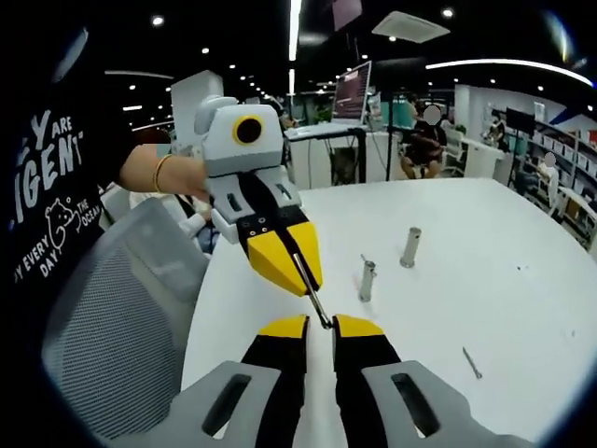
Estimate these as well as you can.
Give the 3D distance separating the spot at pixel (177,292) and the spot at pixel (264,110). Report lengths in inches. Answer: 11.9 inches
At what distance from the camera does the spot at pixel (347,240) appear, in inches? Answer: 14.4 inches
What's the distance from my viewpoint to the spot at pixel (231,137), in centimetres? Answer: 14.5 centimetres
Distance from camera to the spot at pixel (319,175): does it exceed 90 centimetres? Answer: yes
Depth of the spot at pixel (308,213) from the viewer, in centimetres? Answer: 46.8 centimetres
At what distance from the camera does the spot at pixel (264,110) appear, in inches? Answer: 5.7 inches
